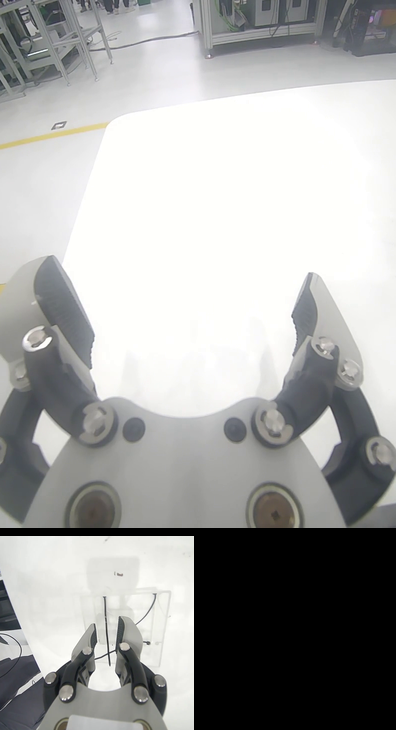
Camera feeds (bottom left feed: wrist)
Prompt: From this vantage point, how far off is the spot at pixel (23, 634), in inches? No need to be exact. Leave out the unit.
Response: 27

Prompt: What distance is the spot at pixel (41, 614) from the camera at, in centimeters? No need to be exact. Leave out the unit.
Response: 19

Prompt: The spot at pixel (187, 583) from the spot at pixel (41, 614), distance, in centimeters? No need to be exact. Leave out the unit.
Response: 23

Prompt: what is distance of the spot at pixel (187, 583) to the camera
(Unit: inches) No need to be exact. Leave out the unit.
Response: 4

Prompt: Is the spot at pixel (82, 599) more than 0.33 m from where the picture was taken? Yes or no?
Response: No

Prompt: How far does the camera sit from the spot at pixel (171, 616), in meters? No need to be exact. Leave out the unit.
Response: 0.13

